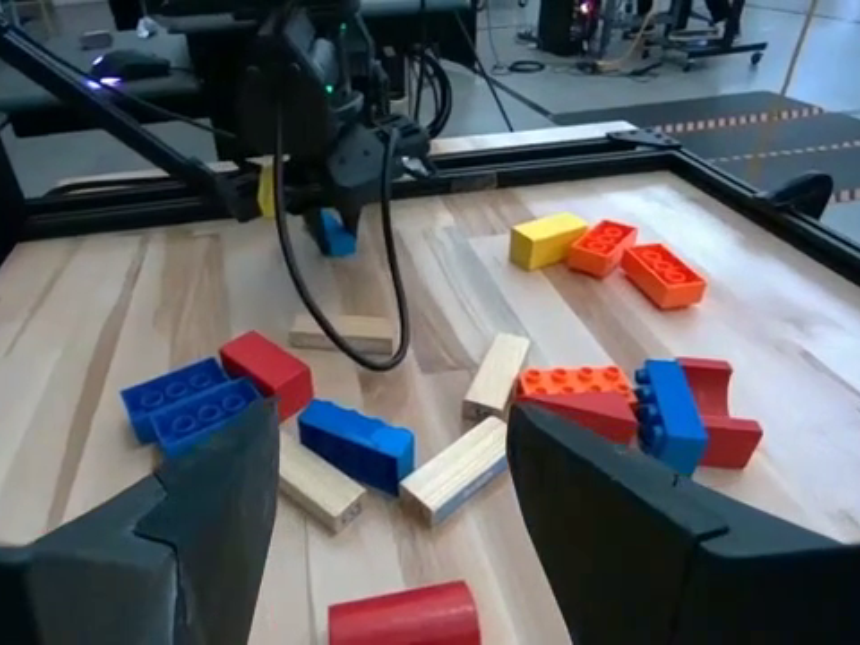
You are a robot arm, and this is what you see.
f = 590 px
> Give me the in-plane correction for aiming the gripper at the blue block @ [364, 447]. Measure in centimetres.
You'd go 0.2 centimetres to the left and 11.5 centimetres down.
> Compute the distance along the gripper's forward axis from the finger tips to the small yellow block @ [543, 239]. Measure in centimetres.
Around 39.1 centimetres to go.
> Does the small yellow block @ [543, 239] lie on the left-hand or right-hand side of the gripper?
Hmm, right.
> left/right + up/down from the tool axis to the red block @ [420, 617]
Measure in centimetres.
Approximately 1.9 centimetres to the right and 14.0 centimetres down.
